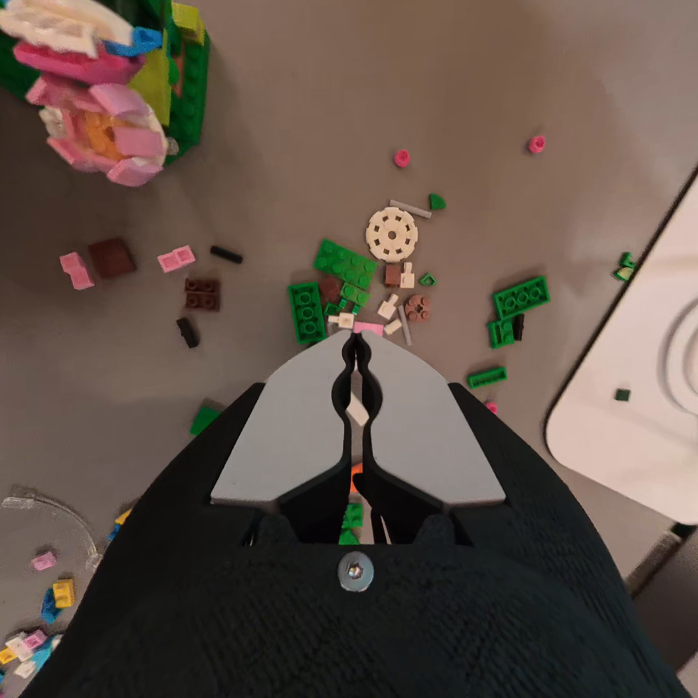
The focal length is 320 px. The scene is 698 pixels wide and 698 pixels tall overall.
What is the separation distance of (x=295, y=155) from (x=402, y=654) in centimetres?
18.9

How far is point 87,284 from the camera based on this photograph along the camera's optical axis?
0.162 meters

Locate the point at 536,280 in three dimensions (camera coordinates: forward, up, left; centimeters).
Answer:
(18.1, 4.0, -11.0)

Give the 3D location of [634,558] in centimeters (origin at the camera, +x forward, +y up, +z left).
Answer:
(22.9, -15.9, -21.6)

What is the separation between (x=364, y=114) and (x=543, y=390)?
192 mm

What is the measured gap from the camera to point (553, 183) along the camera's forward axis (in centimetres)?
17.8

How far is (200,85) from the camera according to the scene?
15.0 centimetres

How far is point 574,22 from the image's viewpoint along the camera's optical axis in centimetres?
16.5

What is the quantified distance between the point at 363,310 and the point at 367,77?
0.117 metres

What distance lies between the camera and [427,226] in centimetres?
17.6

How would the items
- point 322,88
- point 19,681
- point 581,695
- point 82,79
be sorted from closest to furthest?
point 581,695, point 82,79, point 322,88, point 19,681

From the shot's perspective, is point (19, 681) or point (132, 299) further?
point (19, 681)

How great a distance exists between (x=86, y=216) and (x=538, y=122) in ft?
0.791

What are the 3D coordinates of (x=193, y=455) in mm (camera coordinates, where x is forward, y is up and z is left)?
(73, -24, 35)

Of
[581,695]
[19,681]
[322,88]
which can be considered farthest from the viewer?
[19,681]

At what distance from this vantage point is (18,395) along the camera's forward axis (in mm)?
171

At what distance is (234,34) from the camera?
15.4 centimetres

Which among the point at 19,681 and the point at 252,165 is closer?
the point at 252,165

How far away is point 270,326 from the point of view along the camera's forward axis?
17.7 centimetres

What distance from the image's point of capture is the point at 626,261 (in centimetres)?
18.6

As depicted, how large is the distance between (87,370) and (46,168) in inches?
3.90
